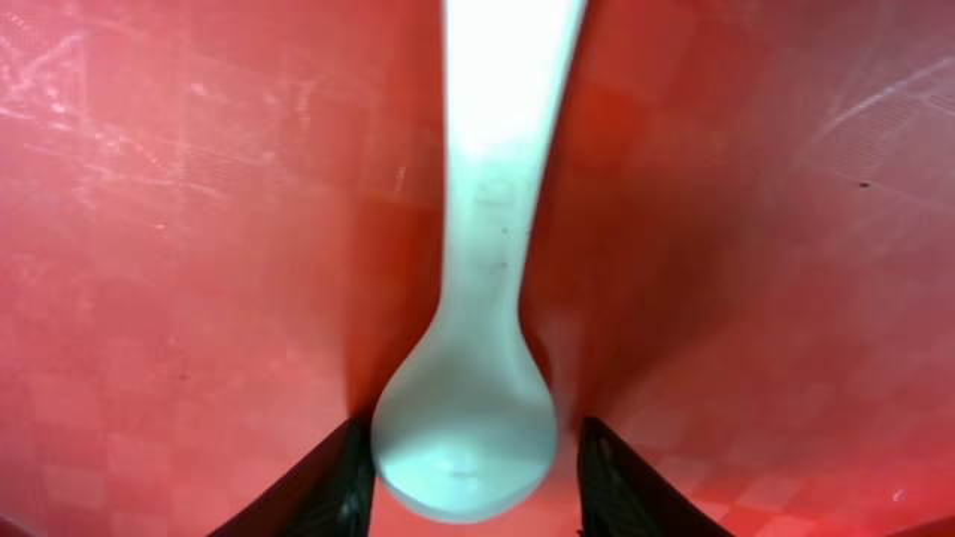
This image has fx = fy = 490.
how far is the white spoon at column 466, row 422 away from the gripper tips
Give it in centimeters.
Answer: 1.4 centimeters.
